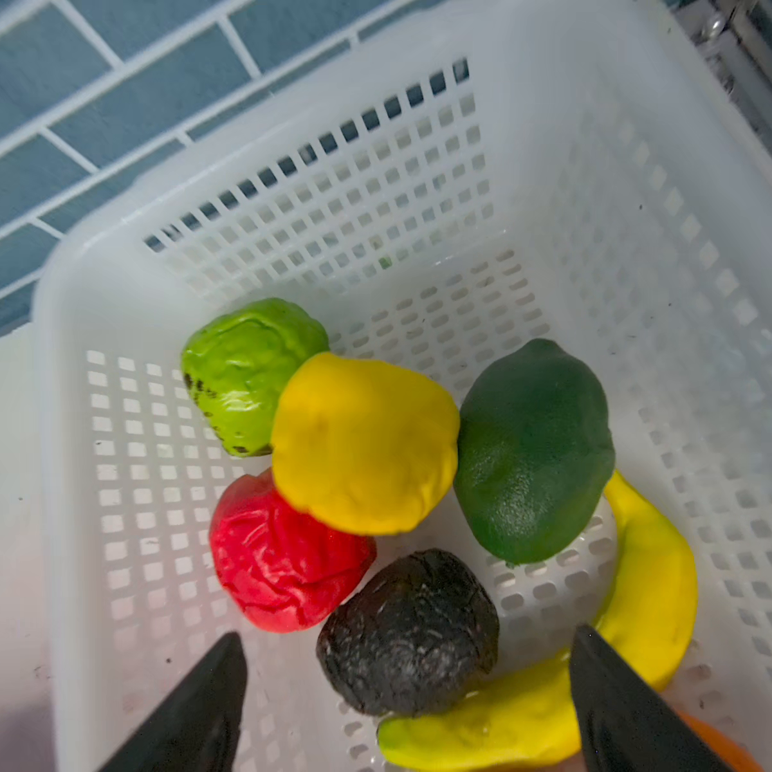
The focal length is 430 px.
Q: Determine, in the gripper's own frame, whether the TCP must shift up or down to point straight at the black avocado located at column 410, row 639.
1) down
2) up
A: 1
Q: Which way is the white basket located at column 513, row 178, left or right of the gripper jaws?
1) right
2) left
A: 1
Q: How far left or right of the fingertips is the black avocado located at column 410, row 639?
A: Right by 5 millimeters.
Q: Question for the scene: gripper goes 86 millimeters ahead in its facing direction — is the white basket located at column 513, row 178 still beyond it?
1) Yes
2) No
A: 1
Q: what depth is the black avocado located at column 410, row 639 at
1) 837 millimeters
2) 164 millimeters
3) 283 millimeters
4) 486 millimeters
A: 2
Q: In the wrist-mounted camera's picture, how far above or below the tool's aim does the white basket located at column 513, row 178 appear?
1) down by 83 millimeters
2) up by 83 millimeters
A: 2
